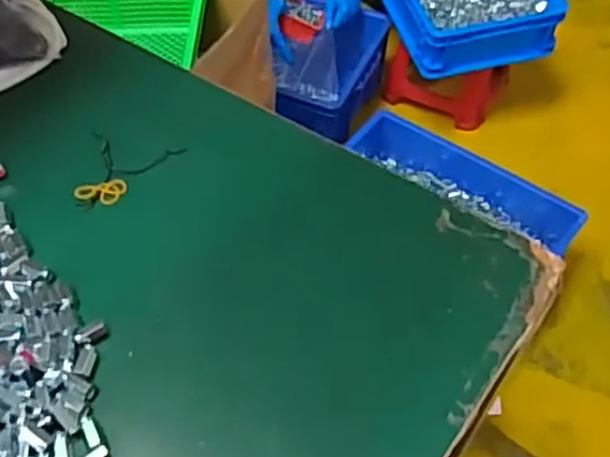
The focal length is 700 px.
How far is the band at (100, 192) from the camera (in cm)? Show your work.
Edges: (75, 198), (128, 186)
Actual span ~ 4.3 cm
Span in the image = sqrt((128 - 75)**2 + (198 - 186)**2) = 54 px
Distance from the camera = focal length * actual span / span in the image = 700 * 4.3 / 54 = 55.7 cm
